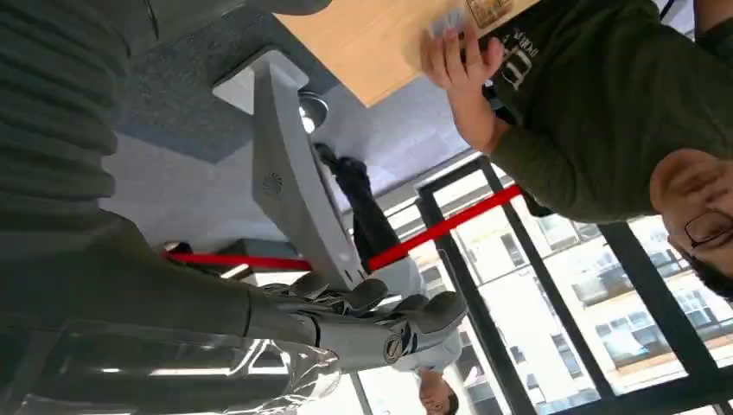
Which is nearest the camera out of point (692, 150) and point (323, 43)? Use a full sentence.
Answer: When point (692, 150) and point (323, 43) are compared by distance to the camera, the closer is point (323, 43).
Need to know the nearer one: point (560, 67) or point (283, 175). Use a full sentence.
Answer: Comparing point (560, 67) with point (283, 175), the nearer to the camera is point (560, 67).
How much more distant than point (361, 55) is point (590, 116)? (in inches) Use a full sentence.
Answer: The depth gap between point (361, 55) and the farther point (590, 116) is 7.0 in.
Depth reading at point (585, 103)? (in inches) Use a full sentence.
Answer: From where the picture was taken, point (585, 103) is about 28.4 in away.
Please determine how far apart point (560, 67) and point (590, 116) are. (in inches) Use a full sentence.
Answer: Measured in 3D, the distance from point (560, 67) to point (590, 116) is 5.0 in.
